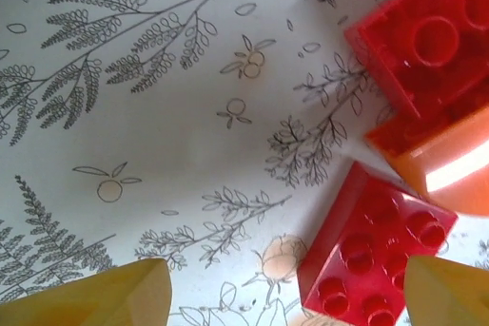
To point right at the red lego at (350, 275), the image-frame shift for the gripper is down.
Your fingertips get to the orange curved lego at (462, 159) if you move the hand 2 inches to the right, 1 inch up and 1 inch forward.
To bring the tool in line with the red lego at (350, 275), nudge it right.
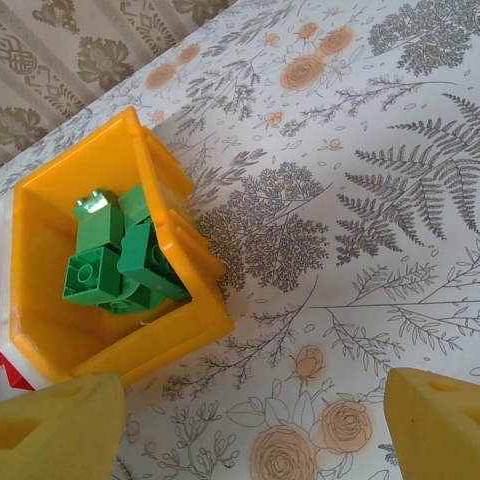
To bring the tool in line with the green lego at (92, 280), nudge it left.
